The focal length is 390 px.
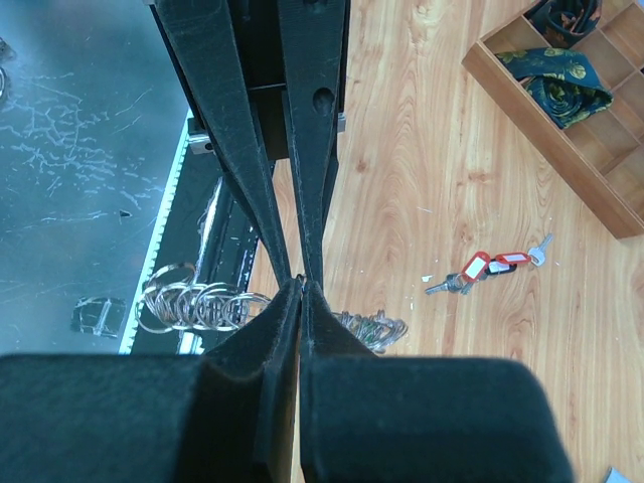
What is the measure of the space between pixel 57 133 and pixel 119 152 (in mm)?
83

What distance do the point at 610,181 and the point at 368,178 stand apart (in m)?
0.35

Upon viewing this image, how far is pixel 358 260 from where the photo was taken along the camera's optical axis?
51.4 cm

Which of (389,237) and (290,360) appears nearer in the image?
(290,360)

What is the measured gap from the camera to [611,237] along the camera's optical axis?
55.8 cm

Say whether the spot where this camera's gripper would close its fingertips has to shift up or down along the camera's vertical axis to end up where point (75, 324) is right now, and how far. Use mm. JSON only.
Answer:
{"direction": "down", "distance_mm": 83}

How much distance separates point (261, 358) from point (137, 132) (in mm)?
524

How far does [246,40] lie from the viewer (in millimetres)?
136

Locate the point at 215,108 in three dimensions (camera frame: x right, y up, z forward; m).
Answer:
(-0.036, 0.045, 0.135)

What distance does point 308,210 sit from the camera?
0.15 metres

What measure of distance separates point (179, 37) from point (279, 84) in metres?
0.04

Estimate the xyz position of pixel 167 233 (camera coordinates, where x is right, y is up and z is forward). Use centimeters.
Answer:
(-19.2, 0.6, 49.5)

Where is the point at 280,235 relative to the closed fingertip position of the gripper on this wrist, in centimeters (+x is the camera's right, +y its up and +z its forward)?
(-0.9, 2.1, 0.7)

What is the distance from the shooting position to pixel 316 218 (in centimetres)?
15.5

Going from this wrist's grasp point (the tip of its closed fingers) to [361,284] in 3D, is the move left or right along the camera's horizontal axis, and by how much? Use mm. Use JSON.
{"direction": "right", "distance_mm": 62}

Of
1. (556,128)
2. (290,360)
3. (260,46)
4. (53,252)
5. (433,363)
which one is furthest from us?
(556,128)

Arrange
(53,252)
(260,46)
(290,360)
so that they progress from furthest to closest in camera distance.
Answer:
(53,252)
(260,46)
(290,360)

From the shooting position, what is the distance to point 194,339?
47.3cm

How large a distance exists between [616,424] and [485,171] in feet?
1.22

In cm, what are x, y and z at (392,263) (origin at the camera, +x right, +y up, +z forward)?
(9.8, -3.2, 51.8)

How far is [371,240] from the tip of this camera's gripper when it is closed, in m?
0.38

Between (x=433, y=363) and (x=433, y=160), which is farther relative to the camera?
(x=433, y=160)

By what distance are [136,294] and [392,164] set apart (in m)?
0.38

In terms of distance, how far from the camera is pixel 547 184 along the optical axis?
0.56 m

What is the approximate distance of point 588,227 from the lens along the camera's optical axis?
558 millimetres

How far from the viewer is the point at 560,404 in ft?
1.65

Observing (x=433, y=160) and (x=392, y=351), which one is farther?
(x=433, y=160)
